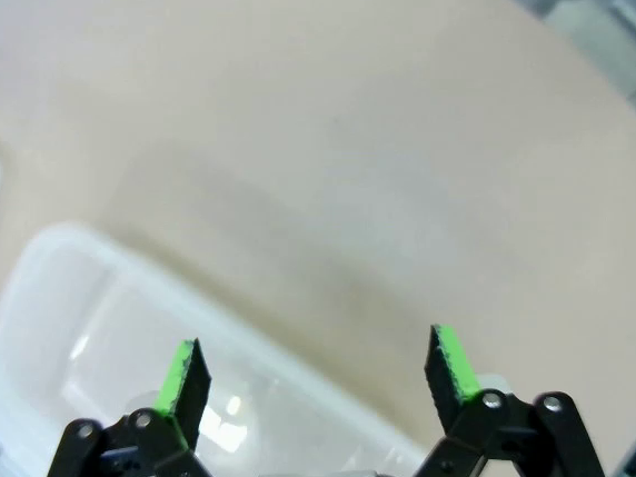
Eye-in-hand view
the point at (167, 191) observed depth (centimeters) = 30.9
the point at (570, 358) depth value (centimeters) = 31.2
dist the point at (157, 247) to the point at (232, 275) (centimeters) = 6.7
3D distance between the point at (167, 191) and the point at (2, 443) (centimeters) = 35.0
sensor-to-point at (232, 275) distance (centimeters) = 31.0
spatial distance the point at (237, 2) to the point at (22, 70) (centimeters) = 23.2
